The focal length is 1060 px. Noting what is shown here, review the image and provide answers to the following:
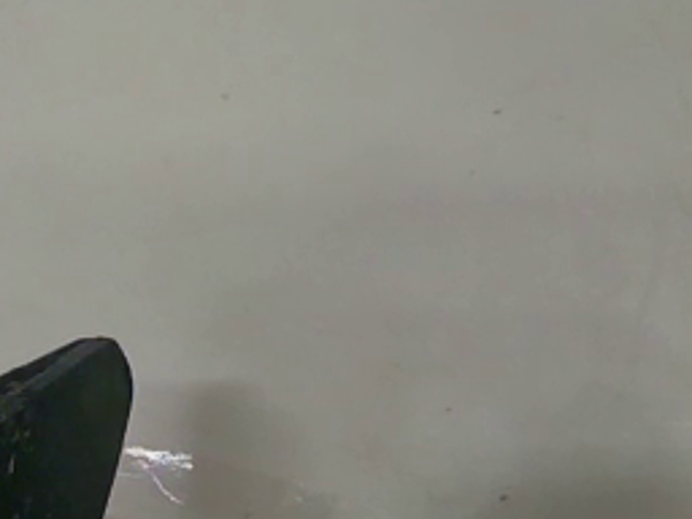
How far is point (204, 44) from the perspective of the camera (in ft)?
0.61

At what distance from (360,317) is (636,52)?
0.06 m

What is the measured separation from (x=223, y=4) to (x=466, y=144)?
0.05 m

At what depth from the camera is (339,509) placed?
16.5 cm

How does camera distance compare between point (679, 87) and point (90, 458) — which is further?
point (679, 87)

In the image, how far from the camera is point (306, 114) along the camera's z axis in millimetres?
179

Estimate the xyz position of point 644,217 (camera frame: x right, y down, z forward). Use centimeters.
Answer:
(4.7, -0.7, 16.3)

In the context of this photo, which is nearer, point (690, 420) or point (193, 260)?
point (690, 420)

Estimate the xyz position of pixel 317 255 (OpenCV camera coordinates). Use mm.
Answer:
(-4, -1, 174)

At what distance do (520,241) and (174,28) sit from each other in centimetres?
7.1

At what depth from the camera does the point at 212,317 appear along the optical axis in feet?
0.58

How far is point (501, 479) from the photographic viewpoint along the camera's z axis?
16.0cm

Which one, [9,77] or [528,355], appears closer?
[528,355]

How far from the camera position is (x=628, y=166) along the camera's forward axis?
16.5cm

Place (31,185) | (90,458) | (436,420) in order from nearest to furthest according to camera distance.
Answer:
1. (90,458)
2. (436,420)
3. (31,185)

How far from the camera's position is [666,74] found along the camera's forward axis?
0.545 feet

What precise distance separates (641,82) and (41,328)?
0.11m

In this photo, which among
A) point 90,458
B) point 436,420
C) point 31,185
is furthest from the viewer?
point 31,185

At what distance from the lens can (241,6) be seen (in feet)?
0.61

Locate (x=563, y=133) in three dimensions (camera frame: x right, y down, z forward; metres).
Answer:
(0.035, -0.020, 0.168)

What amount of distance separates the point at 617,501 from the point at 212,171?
8.5cm

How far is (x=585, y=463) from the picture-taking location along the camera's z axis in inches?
6.20
